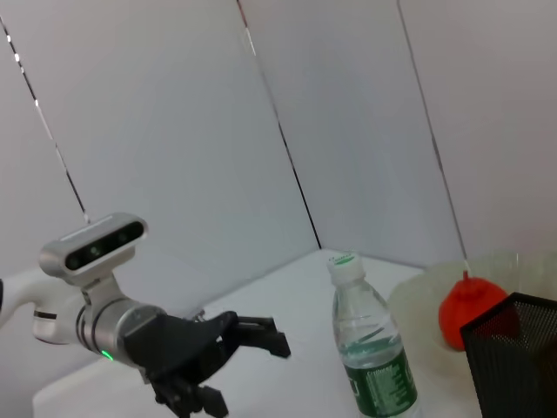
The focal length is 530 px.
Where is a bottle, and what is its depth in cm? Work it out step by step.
Location: (366, 333)
Endpoints: (338, 350), (398, 331)
Size in the image = √((398 - 338)² + (350 - 331)²) = 63 px
Actual size ≈ 5.7 cm
Depth = focal length × actual size / size in the image = 530 × 5.7 / 63 = 48.0 cm
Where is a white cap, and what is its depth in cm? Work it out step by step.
Location: (345, 267)
Endpoints: (330, 273), (362, 264)
Size in the image = √((362 - 330)² + (273 - 264)²) = 33 px
Actual size ≈ 3.0 cm
Depth = focal length × actual size / size in the image = 530 × 3.0 / 33 = 48.2 cm
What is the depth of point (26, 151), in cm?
85.1
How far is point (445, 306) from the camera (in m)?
0.60
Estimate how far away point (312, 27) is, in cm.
84.1
